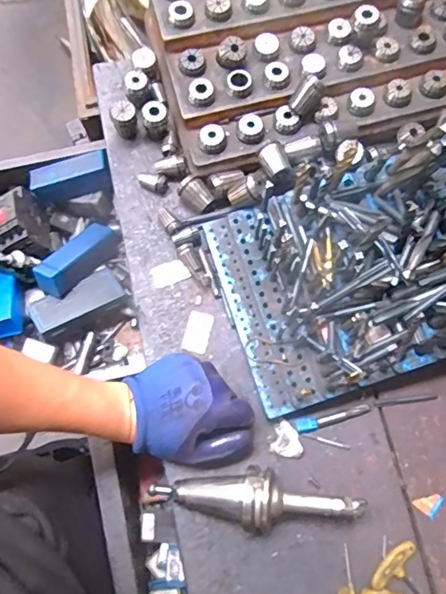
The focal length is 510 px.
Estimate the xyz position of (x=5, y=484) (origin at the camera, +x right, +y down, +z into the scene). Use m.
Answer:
(-0.193, 0.167, 0.456)

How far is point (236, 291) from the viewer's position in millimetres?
565

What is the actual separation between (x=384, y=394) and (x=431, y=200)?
0.214 meters

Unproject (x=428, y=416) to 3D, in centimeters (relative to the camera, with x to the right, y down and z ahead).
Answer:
(22.2, 13.0, 54.1)

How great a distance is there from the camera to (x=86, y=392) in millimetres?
465

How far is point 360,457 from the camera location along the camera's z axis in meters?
0.531

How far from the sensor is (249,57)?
0.603 m

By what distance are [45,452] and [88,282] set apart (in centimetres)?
22.0

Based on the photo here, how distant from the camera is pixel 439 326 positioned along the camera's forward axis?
1.667ft

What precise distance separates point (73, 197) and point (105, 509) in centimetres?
40.4

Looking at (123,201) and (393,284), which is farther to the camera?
(123,201)

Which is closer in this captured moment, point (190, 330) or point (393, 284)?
point (393, 284)

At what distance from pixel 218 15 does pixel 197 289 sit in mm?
317

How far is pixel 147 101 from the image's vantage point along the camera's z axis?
0.607 meters

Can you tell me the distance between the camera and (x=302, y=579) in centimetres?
50.4

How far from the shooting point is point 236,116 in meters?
0.594

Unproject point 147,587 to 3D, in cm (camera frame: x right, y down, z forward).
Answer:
(-8.8, 34.0, 59.0)

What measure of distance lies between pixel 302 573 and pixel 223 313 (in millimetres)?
281

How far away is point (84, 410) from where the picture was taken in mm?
455

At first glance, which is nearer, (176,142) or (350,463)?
(350,463)

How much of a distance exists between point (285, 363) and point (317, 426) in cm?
7.5
